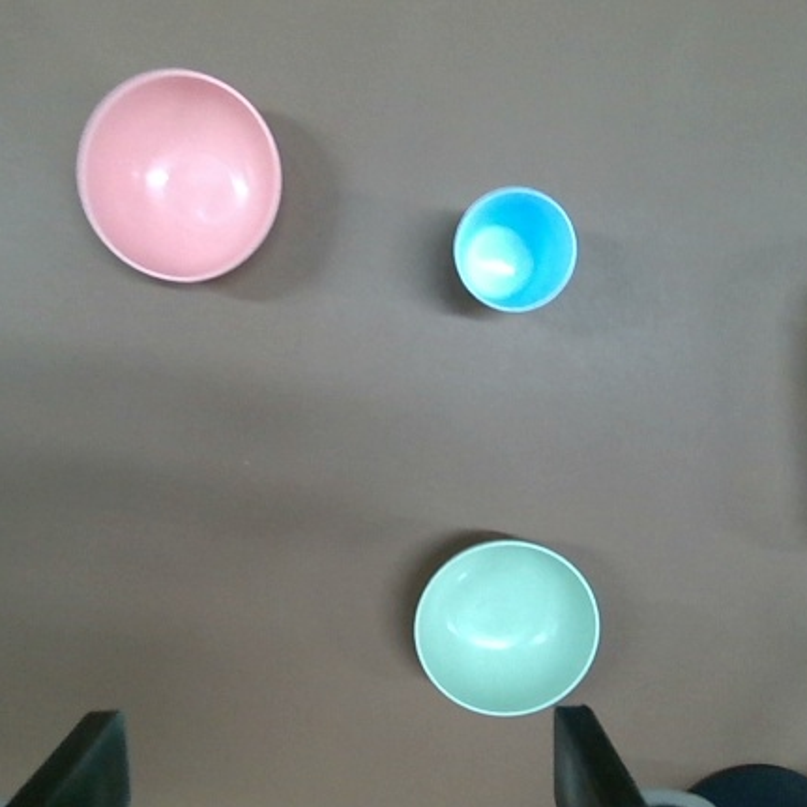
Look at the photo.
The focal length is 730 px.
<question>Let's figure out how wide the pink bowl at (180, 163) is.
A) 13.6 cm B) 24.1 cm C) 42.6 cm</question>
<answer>A</answer>
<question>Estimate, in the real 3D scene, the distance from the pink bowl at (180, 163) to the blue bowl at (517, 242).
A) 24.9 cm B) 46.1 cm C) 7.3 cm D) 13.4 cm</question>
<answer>A</answer>
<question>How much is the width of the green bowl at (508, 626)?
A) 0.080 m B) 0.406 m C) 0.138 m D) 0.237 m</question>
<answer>C</answer>
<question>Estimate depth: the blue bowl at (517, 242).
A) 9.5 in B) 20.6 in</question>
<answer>B</answer>
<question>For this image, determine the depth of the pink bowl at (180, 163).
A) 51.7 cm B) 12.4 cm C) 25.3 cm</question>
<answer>A</answer>
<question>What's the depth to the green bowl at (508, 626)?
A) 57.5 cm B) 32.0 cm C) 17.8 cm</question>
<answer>A</answer>
